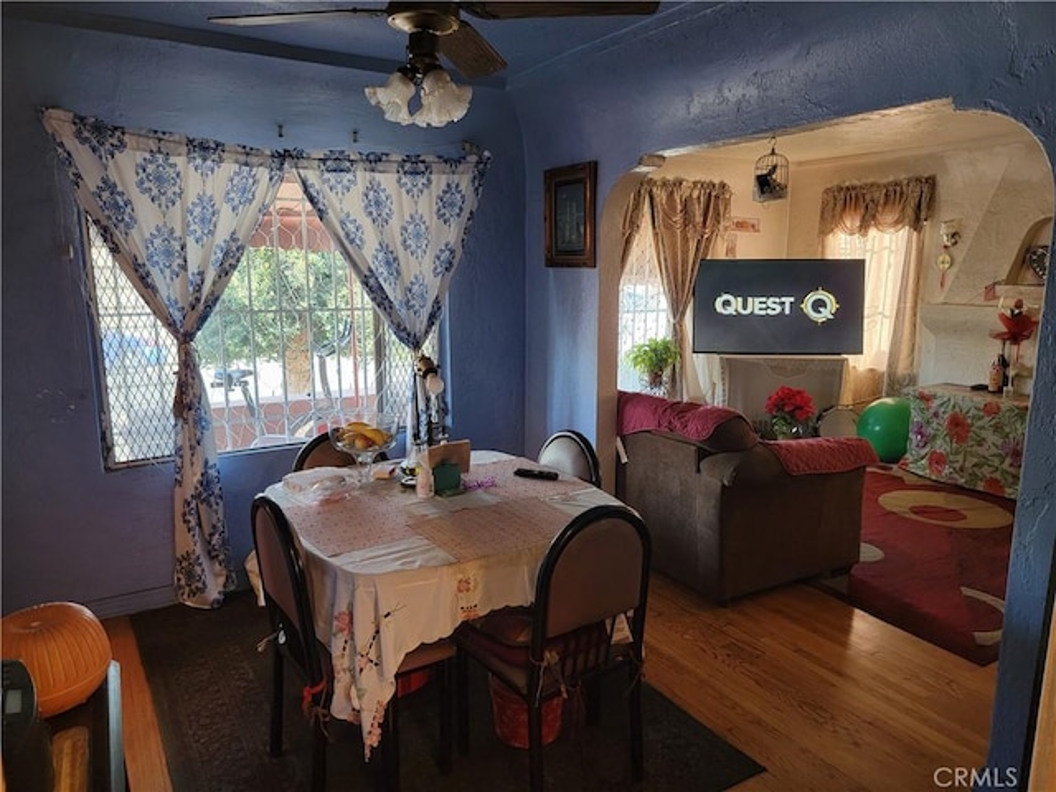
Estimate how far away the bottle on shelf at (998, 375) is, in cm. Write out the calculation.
Opposite edges: (1000, 354), (995, 392)
True size parallel to the image plane ≈ 26.8 cm
Size in pixels = √((1000 - 995)² + (392 - 354)²) = 38 px
Focal length ≈ 730 px
Distance = focal length · true size / size in pixels = 730 · 26.8 / 38 = 514.8 cm
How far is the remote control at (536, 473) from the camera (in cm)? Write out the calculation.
Opposite edges: (513, 471), (559, 475)
True size parallel to the image plane ≈ 17.3 cm
Size in pixels = √((559 - 513)² + (475 - 471)²) = 46 px
Distance = focal length · true size / size in pixels = 730 · 17.3 / 46 = 274.5 cm
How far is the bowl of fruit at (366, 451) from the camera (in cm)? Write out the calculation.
Opposite edges: (364, 419), (364, 481)
True size parallel to the image plane ≈ 22.4 cm
Size in pixels = 481 - 419 = 62 px
Distance = focal length · true size / size in pixels = 730 · 22.4 / 62 = 263.7 cm
